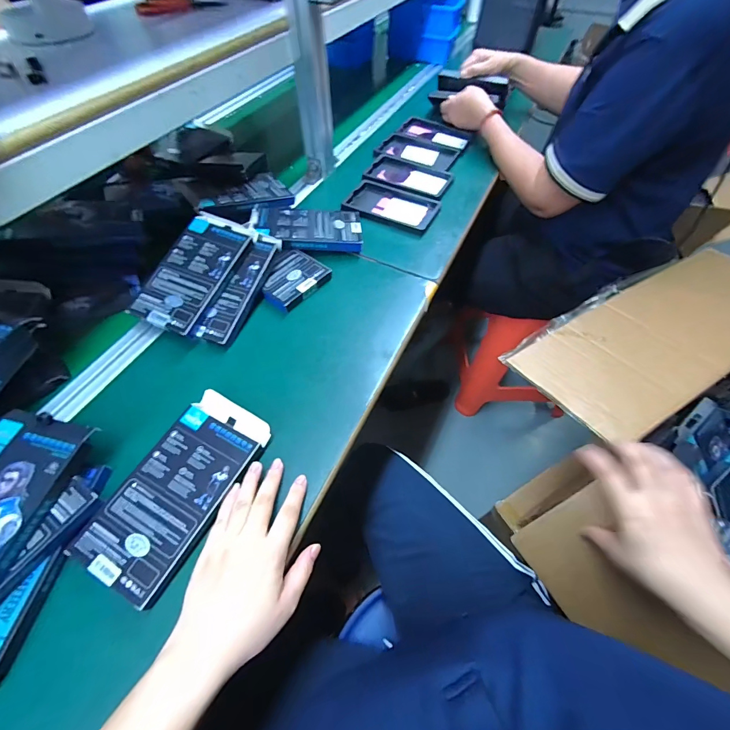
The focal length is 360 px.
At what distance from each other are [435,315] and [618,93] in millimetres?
897

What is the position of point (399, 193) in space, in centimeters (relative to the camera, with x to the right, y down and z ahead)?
(6.4, -32.1, 67.1)

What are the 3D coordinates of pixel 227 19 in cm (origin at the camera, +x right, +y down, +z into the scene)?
(-22.3, -56.0, 58.1)

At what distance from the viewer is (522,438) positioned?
1.14 meters

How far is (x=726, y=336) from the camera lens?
48.3cm

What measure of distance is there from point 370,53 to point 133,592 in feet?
4.47

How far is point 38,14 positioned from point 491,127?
0.70 m

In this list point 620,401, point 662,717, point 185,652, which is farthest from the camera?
point 620,401

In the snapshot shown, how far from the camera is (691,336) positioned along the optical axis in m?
0.50

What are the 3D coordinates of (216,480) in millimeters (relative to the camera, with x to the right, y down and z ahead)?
(-148, 115, 356)

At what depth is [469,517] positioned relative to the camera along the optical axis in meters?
0.55

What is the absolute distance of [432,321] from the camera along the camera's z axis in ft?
4.57

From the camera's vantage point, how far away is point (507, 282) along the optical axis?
80.4 centimetres

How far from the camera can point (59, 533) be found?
322 millimetres

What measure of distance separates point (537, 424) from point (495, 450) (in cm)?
15.9

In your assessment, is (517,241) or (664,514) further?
(517,241)

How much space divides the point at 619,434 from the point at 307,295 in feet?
1.42

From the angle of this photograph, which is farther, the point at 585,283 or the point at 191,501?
the point at 585,283

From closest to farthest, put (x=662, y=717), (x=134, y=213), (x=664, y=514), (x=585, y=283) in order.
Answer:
(x=662, y=717), (x=664, y=514), (x=134, y=213), (x=585, y=283)

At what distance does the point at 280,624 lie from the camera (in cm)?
29.7

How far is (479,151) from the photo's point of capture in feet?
2.49

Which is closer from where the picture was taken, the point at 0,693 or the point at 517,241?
the point at 0,693

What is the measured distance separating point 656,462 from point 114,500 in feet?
1.76
